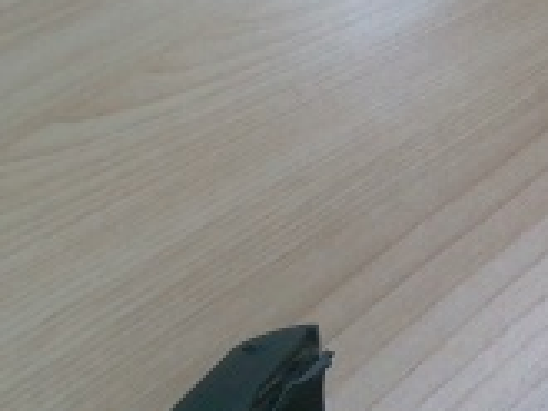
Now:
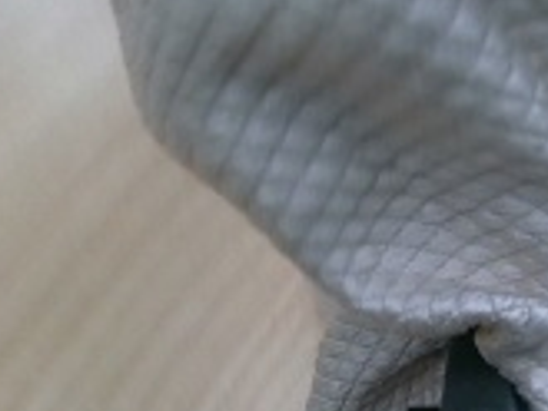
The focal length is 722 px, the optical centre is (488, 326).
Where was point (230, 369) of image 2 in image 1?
out of view
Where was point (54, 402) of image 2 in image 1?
out of view
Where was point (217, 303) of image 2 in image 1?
out of view
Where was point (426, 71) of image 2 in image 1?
out of view
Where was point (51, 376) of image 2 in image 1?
out of view
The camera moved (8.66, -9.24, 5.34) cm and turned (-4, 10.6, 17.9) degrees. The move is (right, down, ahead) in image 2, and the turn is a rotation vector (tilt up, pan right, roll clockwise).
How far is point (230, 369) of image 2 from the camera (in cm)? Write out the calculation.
Match in image 1: out of view, so can't triangulate
Depth ≈ 15.9 cm
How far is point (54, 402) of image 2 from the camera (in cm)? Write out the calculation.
Match in image 1: out of view, so can't triangulate
Depth ≈ 15.4 cm
